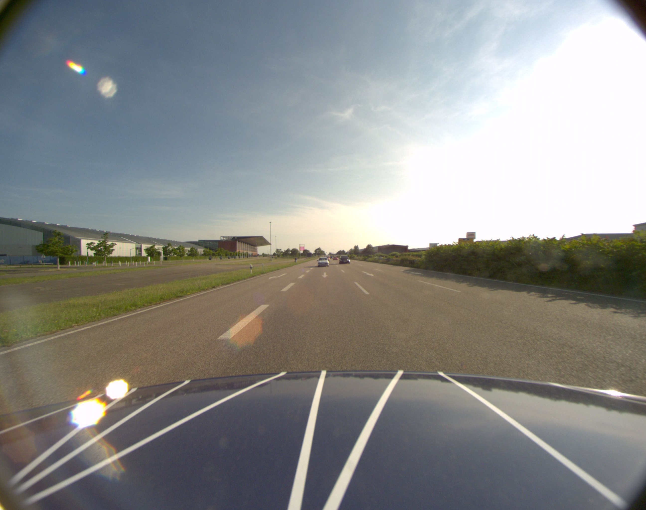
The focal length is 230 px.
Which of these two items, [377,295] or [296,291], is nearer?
[377,295]

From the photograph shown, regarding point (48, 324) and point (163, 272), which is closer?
point (48, 324)

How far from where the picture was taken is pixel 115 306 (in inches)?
335

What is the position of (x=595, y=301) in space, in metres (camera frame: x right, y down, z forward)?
(8.46, 1.36, 7.08)

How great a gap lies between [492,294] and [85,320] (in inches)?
520

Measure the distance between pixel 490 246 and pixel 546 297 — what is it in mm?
6766

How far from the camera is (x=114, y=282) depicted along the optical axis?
78.9 ft

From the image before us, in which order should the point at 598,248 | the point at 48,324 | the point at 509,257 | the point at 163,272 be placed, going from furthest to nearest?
the point at 163,272 → the point at 509,257 → the point at 598,248 → the point at 48,324

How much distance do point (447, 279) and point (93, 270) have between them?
1923 inches

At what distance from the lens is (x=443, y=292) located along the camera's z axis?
9.44 metres

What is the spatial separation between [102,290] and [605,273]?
31.6m

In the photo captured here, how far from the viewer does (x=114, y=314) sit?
6978 mm

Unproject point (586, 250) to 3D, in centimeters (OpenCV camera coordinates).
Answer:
(1000, -27, 866)

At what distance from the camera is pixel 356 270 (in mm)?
24673

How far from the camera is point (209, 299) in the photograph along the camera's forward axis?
954cm

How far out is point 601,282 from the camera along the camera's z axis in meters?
8.07

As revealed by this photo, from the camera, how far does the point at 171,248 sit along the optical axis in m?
71.4

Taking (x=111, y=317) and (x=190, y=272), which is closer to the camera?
(x=111, y=317)

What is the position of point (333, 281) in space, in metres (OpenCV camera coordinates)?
(0.60, 1.54, 14.44)

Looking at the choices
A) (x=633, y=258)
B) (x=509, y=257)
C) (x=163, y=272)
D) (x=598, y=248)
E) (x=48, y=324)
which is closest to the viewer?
(x=48, y=324)

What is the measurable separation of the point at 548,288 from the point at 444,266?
907 cm

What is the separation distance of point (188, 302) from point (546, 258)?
15587mm

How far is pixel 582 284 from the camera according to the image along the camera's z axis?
861cm
